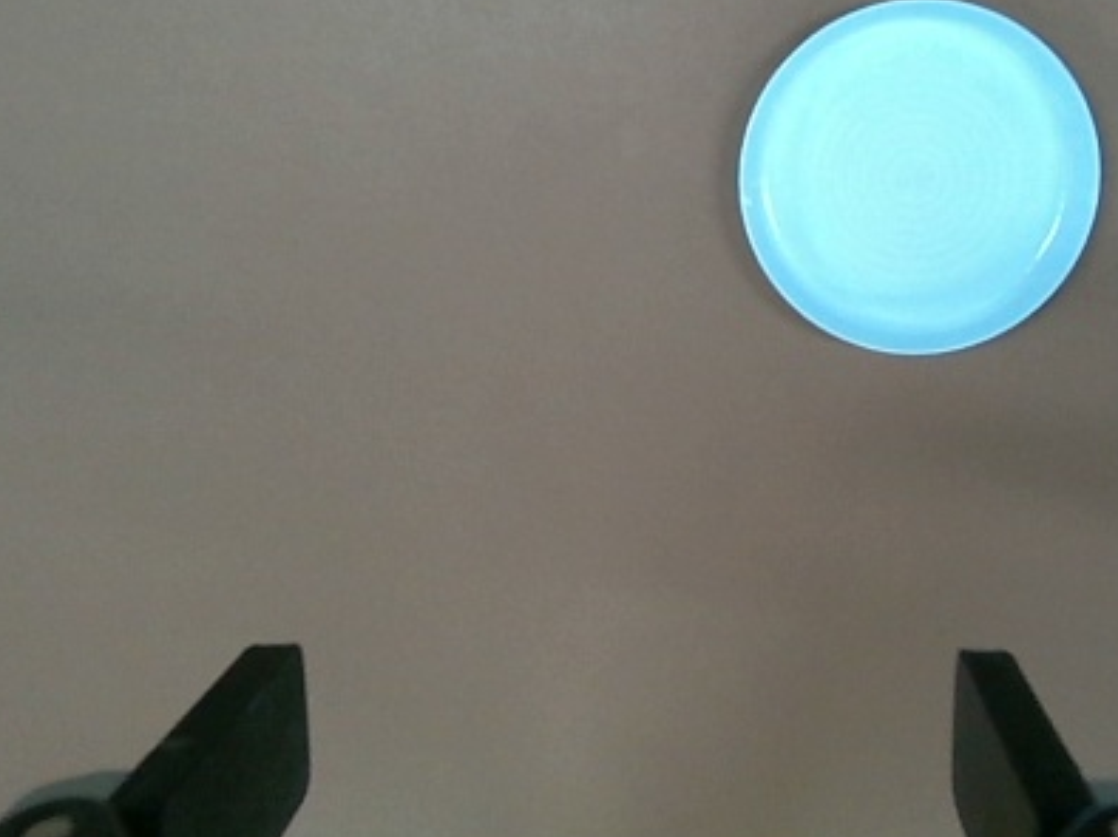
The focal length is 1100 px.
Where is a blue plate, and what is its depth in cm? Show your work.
Position in the image: (920, 154)
Opposite edges: (742, 175), (1099, 175)
Apparent size = 1099 - 742 = 357 px
Real size ≈ 18.6 cm
Depth = focal length · real size / apparent size = 1100 · 18.6 / 357 = 57.3 cm
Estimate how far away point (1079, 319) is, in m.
0.60
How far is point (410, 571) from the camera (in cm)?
66.3
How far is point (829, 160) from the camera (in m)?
0.59
